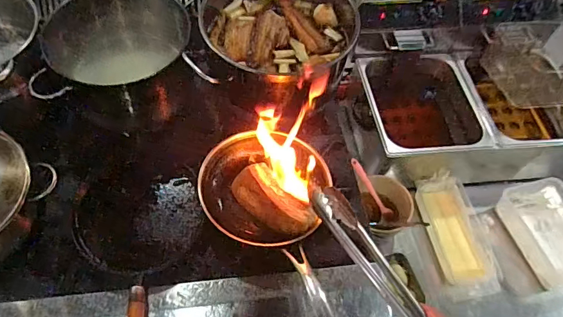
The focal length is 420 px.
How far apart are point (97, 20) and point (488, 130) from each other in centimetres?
91.3

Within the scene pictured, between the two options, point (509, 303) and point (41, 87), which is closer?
point (41, 87)

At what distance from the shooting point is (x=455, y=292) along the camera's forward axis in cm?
95.8

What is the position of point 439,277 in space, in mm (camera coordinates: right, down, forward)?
(358, 275, 977)

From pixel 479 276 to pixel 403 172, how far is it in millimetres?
287

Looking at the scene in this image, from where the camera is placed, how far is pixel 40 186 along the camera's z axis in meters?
0.671

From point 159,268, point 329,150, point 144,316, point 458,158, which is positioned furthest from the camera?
point 458,158

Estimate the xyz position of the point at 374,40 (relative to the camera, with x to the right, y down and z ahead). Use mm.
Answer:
(235, -304, 1128)

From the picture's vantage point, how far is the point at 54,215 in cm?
74.1

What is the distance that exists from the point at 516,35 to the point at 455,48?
0.146m

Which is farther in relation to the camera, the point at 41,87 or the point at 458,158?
the point at 458,158

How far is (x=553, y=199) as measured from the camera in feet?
3.690

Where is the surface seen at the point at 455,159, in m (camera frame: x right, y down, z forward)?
(0.417, 0.005, 1.052)

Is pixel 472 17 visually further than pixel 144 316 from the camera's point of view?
Yes

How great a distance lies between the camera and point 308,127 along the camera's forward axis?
932mm

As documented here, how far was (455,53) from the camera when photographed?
1163 mm

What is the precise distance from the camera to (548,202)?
112.2 centimetres

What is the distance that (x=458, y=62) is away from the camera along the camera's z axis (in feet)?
3.804

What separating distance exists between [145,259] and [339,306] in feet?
1.190

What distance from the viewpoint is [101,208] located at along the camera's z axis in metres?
0.763

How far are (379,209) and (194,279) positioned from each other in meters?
0.474

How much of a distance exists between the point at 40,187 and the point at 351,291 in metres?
0.571

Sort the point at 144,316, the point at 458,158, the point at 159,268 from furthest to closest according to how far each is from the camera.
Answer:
the point at 458,158 > the point at 159,268 > the point at 144,316
